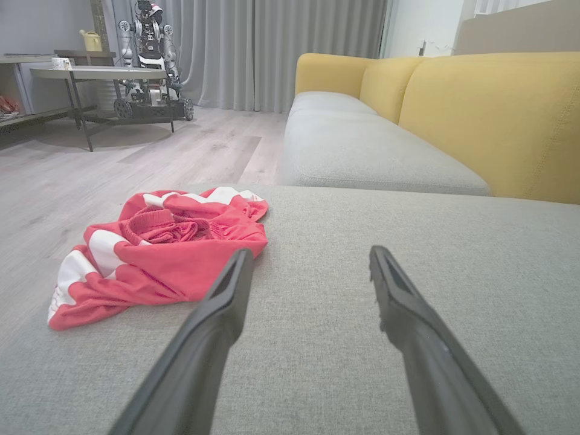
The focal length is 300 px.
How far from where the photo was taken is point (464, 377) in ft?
0.185

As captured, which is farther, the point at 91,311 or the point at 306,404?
the point at 91,311

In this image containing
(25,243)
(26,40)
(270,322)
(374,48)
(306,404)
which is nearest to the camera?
(306,404)

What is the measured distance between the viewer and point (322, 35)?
3.502 metres

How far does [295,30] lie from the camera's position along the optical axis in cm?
349.0

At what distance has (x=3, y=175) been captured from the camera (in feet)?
4.981

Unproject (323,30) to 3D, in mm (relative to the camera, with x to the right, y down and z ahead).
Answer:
(396, -2180, 3476)

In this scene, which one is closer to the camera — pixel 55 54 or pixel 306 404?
pixel 306 404

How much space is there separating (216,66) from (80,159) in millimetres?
2442

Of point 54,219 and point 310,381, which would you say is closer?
point 310,381

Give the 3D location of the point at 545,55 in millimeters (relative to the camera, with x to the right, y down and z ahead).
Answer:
(681, -434, 732)

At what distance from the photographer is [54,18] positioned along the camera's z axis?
2587mm

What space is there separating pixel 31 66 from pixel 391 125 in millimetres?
2266

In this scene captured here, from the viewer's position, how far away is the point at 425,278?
0.310 meters

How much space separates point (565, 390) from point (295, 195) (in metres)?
0.413

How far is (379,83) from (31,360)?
2340mm

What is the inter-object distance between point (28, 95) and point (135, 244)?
2458 mm

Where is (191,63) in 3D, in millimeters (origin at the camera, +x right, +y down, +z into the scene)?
(-1176, -1863, 3691)

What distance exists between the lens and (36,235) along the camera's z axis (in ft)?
3.475

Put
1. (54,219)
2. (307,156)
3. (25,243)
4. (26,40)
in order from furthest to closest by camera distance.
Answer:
(26,40)
(54,219)
(25,243)
(307,156)

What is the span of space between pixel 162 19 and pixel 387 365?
410.1 cm

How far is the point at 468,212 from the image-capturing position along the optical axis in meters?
0.467

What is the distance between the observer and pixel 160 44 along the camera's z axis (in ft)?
8.655
